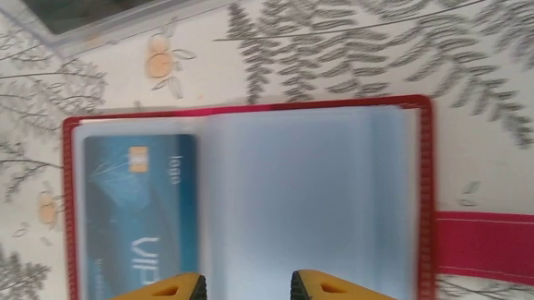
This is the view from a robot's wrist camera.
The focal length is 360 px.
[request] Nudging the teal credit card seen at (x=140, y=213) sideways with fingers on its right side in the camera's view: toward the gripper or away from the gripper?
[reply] Away from the gripper.
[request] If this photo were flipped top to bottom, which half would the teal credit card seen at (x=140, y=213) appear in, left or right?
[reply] Left.
